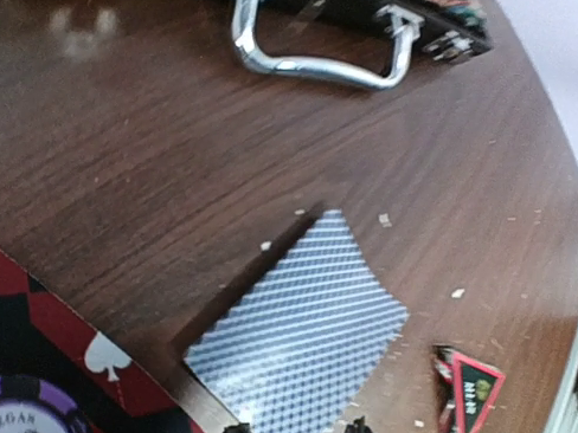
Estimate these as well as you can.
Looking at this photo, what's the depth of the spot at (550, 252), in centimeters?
Somewhere near 30.4 cm.
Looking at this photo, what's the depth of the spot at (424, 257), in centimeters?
Somewhere near 19.7 cm.
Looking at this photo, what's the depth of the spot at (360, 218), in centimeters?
Somewhere near 17.8 cm.
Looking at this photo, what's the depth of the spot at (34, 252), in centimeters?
Somewhere near 10.2 cm.
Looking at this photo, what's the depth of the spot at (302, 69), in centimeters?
Somewhere near 16.4 cm.
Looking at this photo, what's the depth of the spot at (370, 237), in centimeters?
Somewhere near 17.8 cm.
